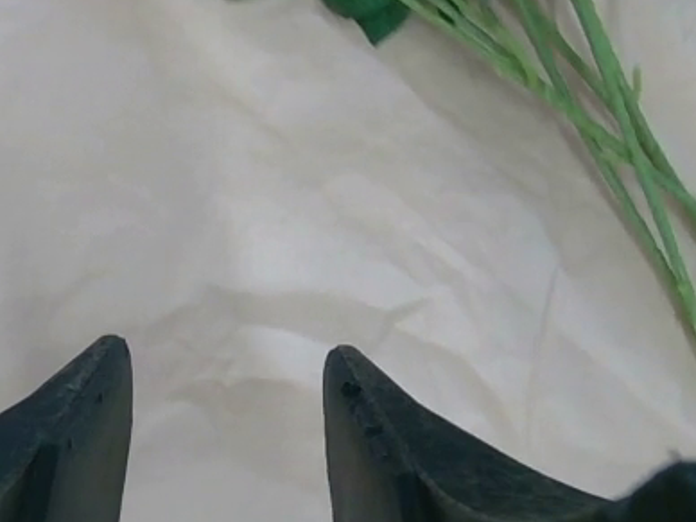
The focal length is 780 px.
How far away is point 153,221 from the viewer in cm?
32.2

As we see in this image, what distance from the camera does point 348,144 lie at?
34.6 cm

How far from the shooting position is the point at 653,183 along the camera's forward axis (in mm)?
357

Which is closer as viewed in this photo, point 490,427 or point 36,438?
point 36,438

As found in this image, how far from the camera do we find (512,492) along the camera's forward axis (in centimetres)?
8.0

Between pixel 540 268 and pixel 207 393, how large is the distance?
0.513 ft

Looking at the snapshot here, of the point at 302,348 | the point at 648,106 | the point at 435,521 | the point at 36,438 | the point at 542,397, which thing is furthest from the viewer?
the point at 648,106

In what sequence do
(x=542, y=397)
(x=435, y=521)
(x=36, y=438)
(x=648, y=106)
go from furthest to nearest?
1. (x=648, y=106)
2. (x=542, y=397)
3. (x=36, y=438)
4. (x=435, y=521)

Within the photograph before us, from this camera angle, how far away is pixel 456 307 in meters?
0.348

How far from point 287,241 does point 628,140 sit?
0.151 meters

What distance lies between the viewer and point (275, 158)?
33.8 centimetres

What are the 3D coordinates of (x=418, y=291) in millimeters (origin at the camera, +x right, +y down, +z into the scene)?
(29, 13, 345)

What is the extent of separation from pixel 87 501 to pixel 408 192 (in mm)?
260

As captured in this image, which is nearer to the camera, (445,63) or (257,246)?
(257,246)

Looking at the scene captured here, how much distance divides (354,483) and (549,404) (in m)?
0.256

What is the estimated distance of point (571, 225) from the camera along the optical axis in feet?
1.185

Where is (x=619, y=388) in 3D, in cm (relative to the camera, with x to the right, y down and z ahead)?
(11.7, 5.6, 35.9)

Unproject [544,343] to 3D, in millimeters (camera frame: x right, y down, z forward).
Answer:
(84, 36, 354)

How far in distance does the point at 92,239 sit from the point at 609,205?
229 mm

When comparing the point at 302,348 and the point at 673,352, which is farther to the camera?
the point at 673,352

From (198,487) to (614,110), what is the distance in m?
0.237

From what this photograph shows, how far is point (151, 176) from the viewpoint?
325mm

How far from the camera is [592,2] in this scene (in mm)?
349
